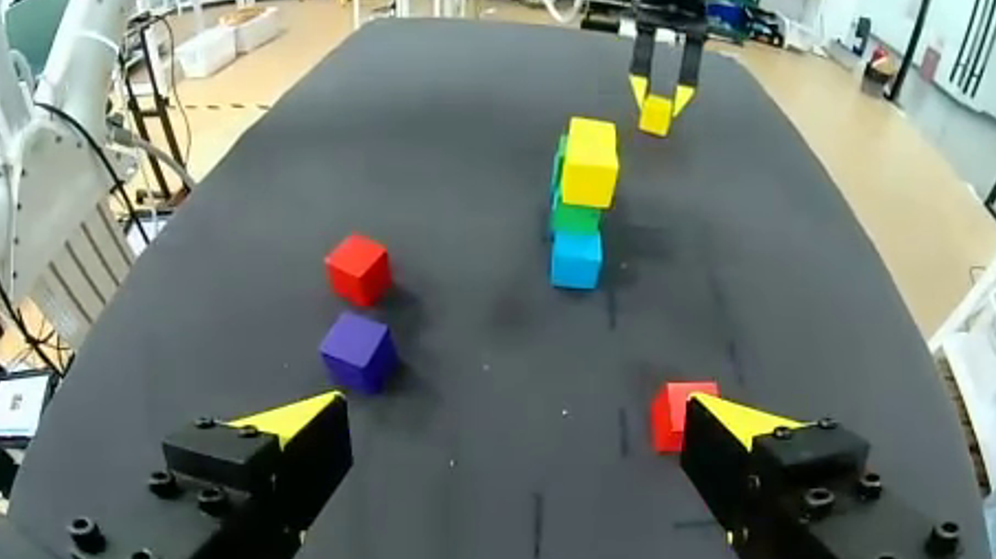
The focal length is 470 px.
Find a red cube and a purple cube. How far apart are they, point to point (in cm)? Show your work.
Red cube: at (359, 265), depth ~ 27.3 cm
Purple cube: at (359, 353), depth ~ 22.6 cm
Offset in the image plane ~ 4.6 cm
Depth offset = 27.3 - 22.6 = 4.7 cm
Distance = sqrt(offset in the image plane**2 + depth offset**2) = sqrt(4.6**2 + 4.7**2) = 6.6 cm
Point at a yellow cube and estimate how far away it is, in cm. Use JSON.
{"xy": [658, 111], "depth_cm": 46.6}
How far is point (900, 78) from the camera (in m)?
3.20
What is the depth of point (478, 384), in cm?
25.5
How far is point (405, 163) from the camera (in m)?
0.41
